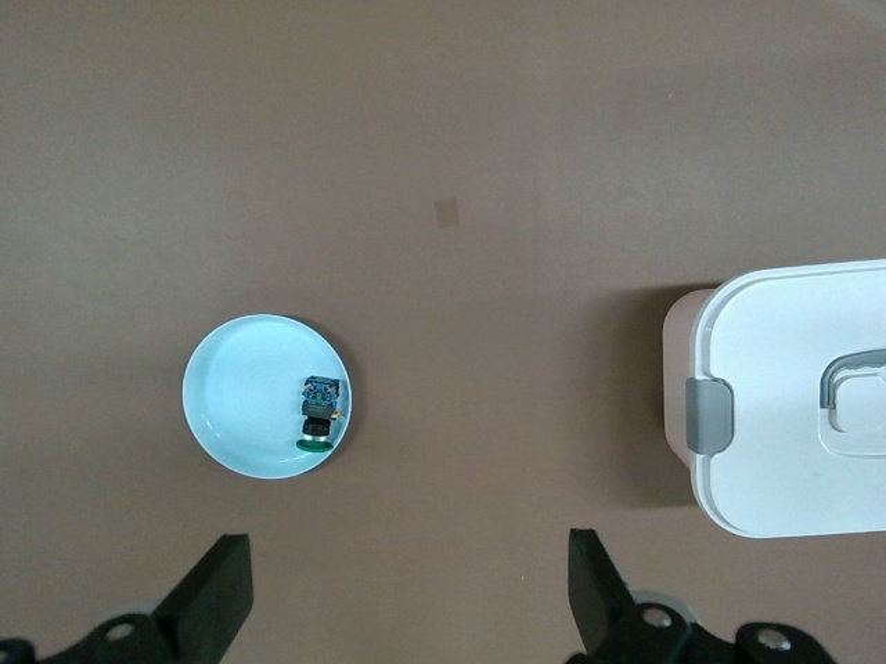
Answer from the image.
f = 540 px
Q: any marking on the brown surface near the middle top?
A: a small, slightly darker rectangular patch
Q: Along the approach direction, how far is the spot at <320, 410> past the fingertips?
A: Roughly 40.8 centimeters ahead of the tips.
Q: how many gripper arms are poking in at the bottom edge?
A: two
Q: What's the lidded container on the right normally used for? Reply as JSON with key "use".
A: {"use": "storing things"}
Q: How far do I need to slide sideways to line up with the spot at <320, 410>?
A: Just about 12.7 centimeters to the left.
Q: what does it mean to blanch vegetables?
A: boil briefly, then chill in ice water
